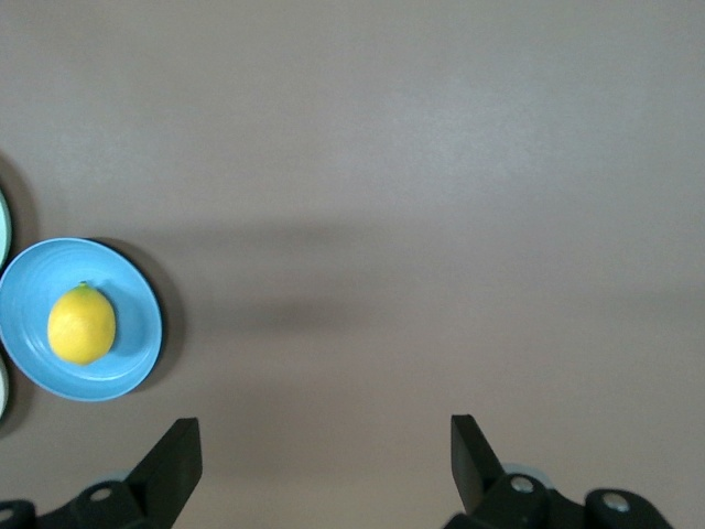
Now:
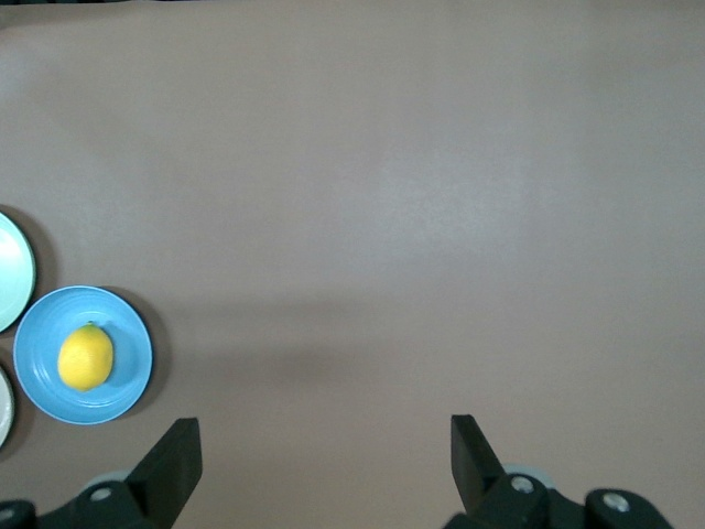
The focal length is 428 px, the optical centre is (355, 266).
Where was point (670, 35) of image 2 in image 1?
out of view
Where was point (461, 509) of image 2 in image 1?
on the gripper
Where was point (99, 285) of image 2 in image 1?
[89, 237]
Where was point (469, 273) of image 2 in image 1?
[562, 216]
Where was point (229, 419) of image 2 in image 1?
[259, 393]
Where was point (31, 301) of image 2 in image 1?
[9, 258]
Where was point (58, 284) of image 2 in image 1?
[41, 236]
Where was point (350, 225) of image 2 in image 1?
[406, 153]
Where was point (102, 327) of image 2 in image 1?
[99, 288]
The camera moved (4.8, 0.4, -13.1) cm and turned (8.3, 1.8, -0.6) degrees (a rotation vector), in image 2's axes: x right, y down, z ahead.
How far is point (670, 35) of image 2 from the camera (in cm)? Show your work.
Match in image 1: out of view, so can't triangulate
Depth by eye ≈ 56.9 cm
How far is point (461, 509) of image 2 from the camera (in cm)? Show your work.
Match in image 1: it moves with the camera, so can't triangulate
Depth by eye ≈ 61.3 cm
